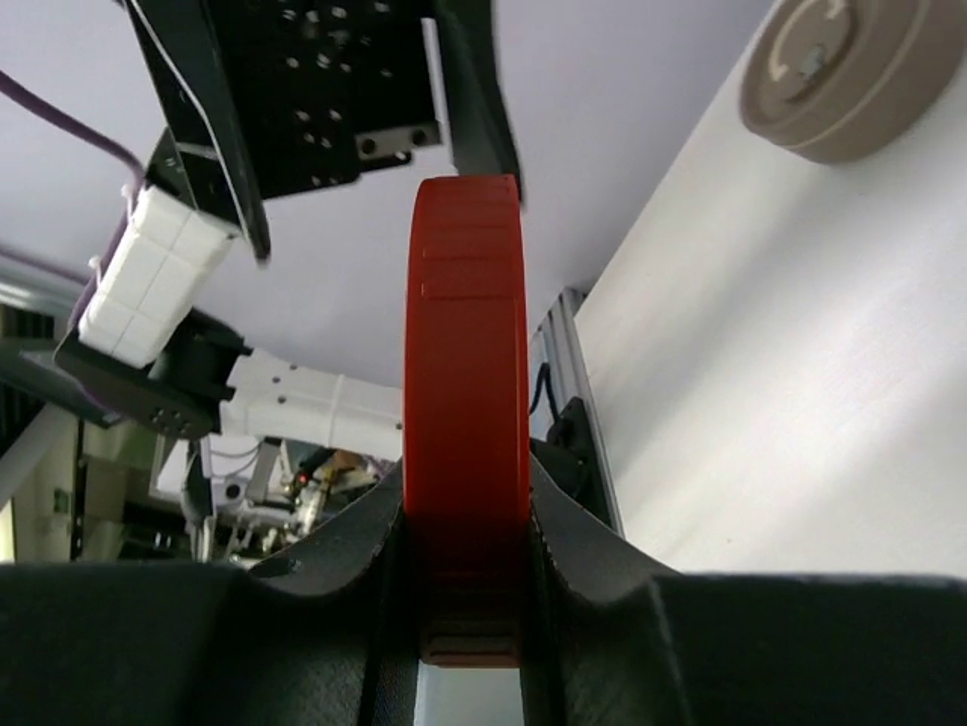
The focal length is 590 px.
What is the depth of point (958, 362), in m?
0.281
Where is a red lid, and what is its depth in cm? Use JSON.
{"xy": [466, 380], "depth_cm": 9.6}
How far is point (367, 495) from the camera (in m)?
0.105
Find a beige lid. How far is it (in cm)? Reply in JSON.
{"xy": [824, 62], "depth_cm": 34.4}
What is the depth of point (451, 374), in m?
0.096
